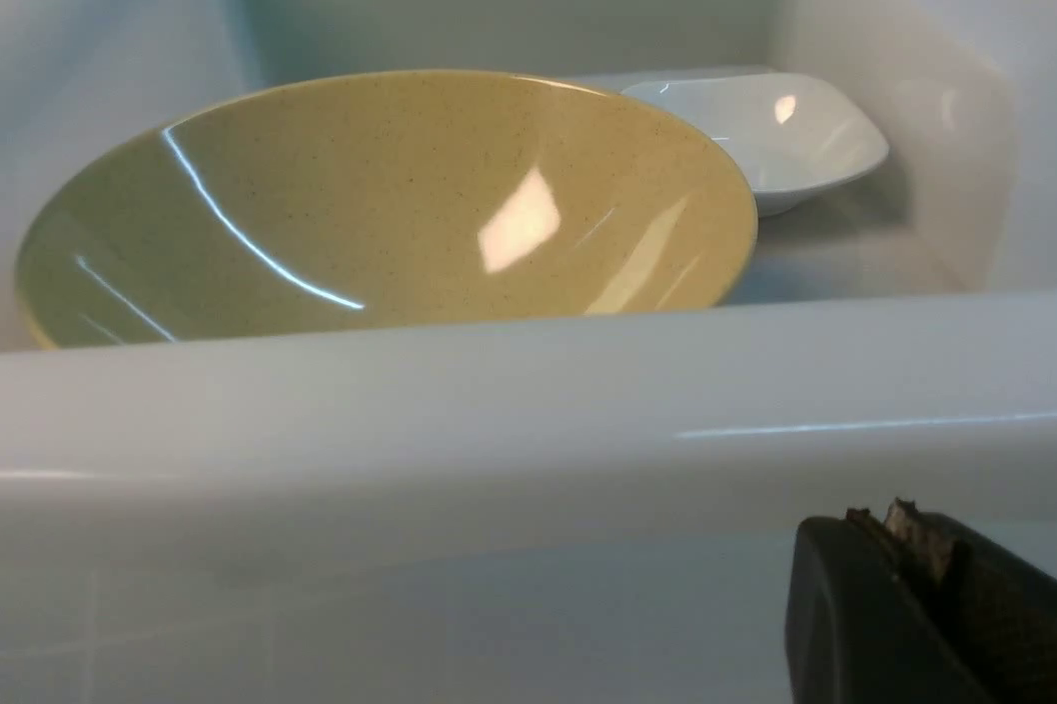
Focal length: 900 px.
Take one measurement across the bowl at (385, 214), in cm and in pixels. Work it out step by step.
Actual span: about 22.9 cm
Opposite edges: (33, 222), (744, 178)
Apparent span = sqrt((744 - 33)^2 + (222 - 178)^2) = 712 px
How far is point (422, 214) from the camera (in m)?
0.388
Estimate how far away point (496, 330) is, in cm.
14.6
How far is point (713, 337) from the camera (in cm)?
14.1
